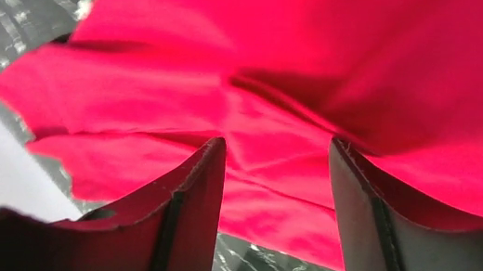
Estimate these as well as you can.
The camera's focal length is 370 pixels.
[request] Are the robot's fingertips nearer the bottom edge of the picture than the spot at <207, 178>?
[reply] no
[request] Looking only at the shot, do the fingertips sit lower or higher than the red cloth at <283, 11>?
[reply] lower
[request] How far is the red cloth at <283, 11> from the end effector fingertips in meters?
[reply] about 0.054 m
